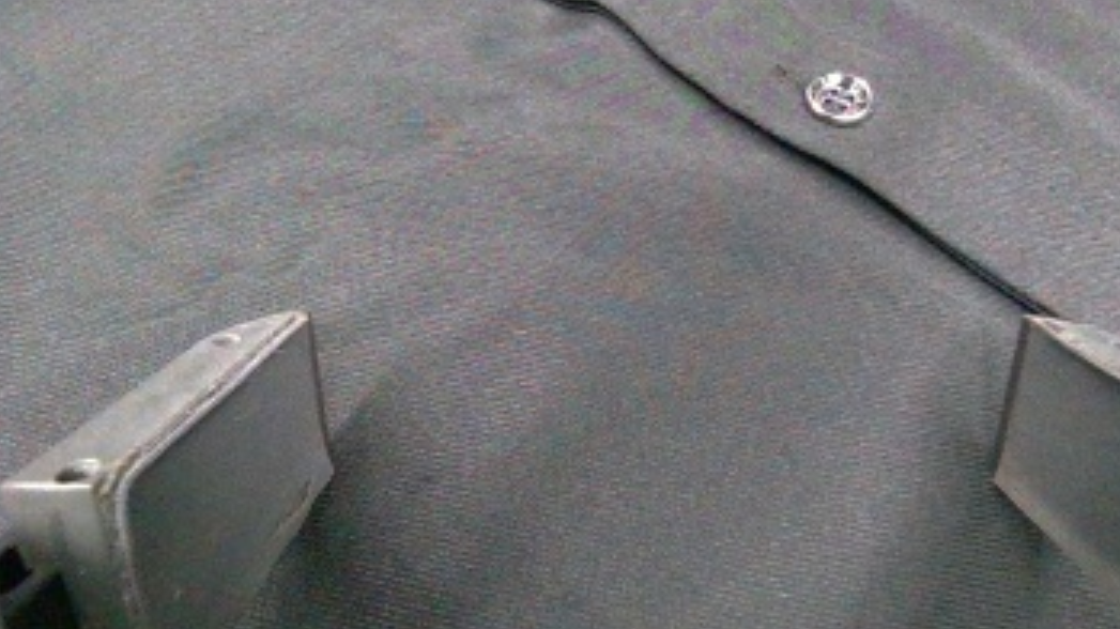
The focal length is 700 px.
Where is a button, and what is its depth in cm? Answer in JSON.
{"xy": [839, 94], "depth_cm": 12.1}
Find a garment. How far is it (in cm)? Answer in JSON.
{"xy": [450, 136], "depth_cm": 11.8}
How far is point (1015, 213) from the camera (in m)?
0.11
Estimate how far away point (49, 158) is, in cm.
11.8
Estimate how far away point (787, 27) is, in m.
0.13
